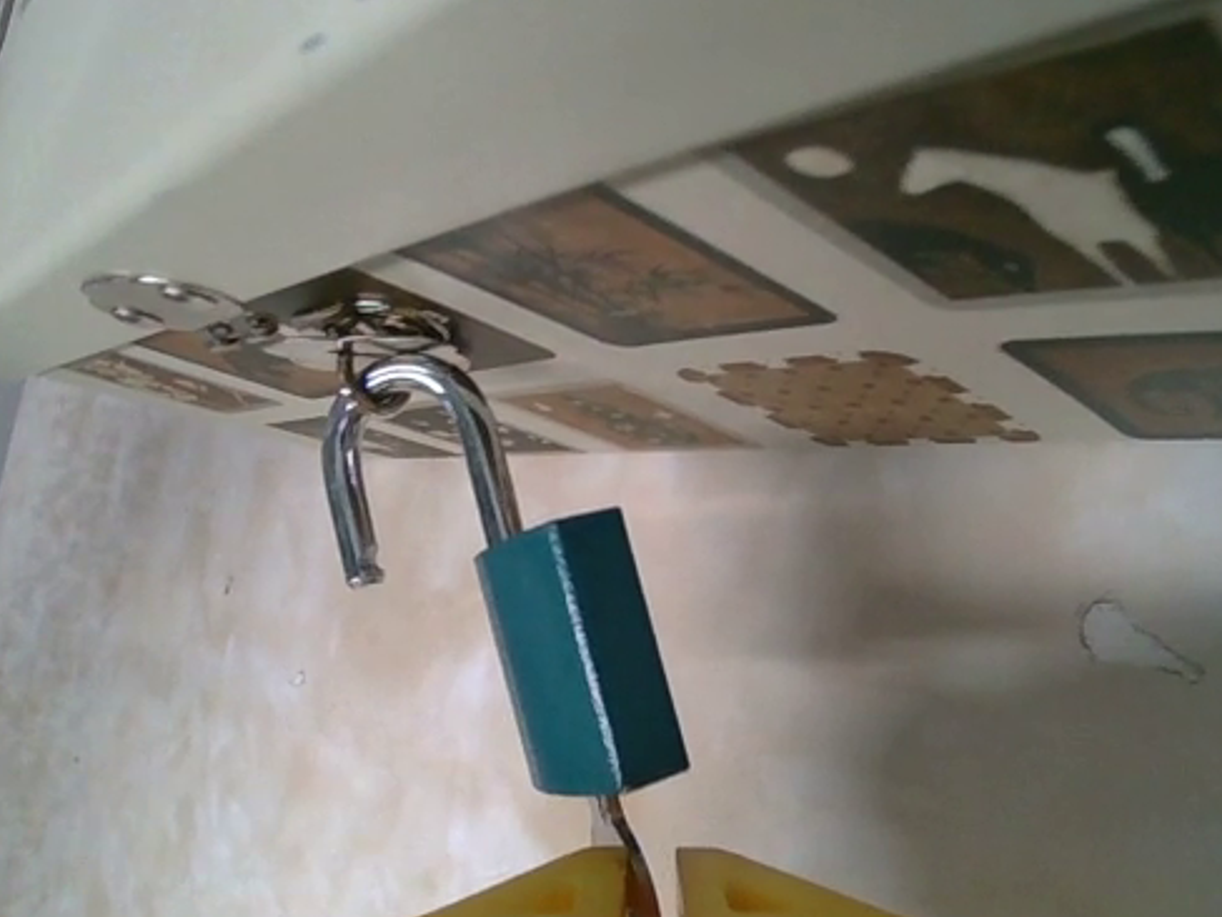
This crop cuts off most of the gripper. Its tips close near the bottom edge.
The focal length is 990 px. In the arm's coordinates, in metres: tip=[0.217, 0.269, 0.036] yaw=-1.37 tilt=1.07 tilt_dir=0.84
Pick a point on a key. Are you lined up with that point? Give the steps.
Key: at (632, 845)
Spot straight below the gripper: (834, 889)
Gap right in the picture ≈ 0.001 m
Gap up in the picture ≈ 0.004 m
Picture right, in the arm's axes = (cos(yaw), sin(yaw)) = (cos(-1.37), sin(-1.37)) = (0.199, -0.980)
Picture up, in the arm's axes = (-sin(yaw), cos(yaw)) = (0.980, 0.199)
Move = gap right · picture right + gap up · picture up = 0.001 · (0.199, -0.980) + 0.004 · (0.980, 0.199) = (0.004, 0.000) m
Target = tip + move = (0.217, 0.269) + (0.004, 0.000) = (0.221, 0.269) m
Distance to move = √(0.004² + 0.000²) = 0.004 m
Lined up (within 0.02 m)? 0.004 < 0.02, so yes
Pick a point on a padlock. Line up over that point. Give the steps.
Padlock: at (579, 657)
Spot straight below the gripper: (834, 889)
Gap right in the picture ≈ 0.007 m (as if seen from straight overhead; perspective puts the point's pixel left of the landing spot)
Gap up in the picture ≈ 0.019 m
Picture right, in the arm's axes = (cos(yaw), sin(yaw)) = (cos(-1.37), sin(-1.37)) = (0.199, -0.980)
Picture up, in the arm's axes = (-sin(yaw), cos(yaw)) = (0.980, 0.199)
Move = gap right · picture right + gap up · picture up = 0.007 · (0.199, -0.980) + 0.019 · (0.980, 0.199) = (0.020, -0.003) m
Target = tip + move = (0.217, 0.269) + (0.020, -0.003) = (0.237, 0.266) m
Distance to move = √(0.020² + (-0.003)²) = 0.02022 m
Lined up already (within 0.02 m)? 0.02022 ≥ 0.02, so no
